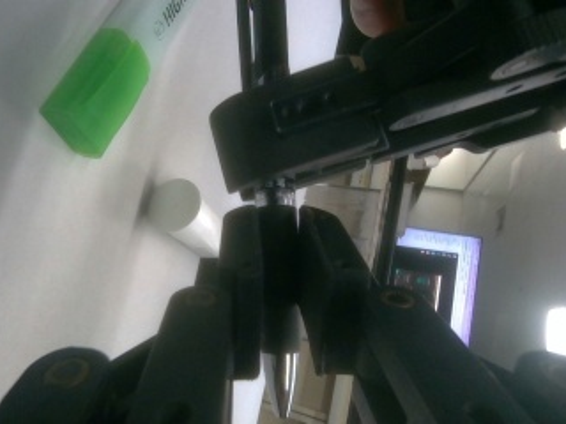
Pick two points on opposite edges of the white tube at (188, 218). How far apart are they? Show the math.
Actual span: about 2.2 cm
Opposite edges: (176, 238), (201, 199)
Apparent span = sqrt((201 - 176)^2 + (238 - 199)^2) = 46 px
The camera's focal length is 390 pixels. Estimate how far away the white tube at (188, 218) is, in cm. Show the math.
Depth = focal length * actual span / apparent span = 390 * 2.2 / 46 = 18.7 cm
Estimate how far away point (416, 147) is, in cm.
11.8
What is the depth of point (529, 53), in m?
0.07
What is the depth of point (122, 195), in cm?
16.6
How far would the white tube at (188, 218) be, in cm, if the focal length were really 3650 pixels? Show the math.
Depth = focal length * actual span / apparent span = 3650 * 2.2 / 46 = 174.6 cm
